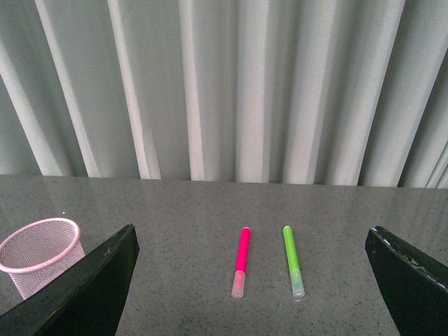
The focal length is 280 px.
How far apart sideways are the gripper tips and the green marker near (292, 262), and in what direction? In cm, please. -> Looks like 9.5 cm right.
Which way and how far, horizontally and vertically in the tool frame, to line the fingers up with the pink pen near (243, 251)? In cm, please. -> You'd move 2.1 cm right and 26.2 cm down.
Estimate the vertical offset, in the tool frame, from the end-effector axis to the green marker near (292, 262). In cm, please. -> You'd move 26.2 cm down.
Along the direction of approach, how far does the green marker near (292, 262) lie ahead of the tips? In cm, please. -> The green marker near (292, 262) is 22.1 cm ahead.
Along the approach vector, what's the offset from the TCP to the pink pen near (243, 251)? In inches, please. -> 9.6 in from the fingertips.
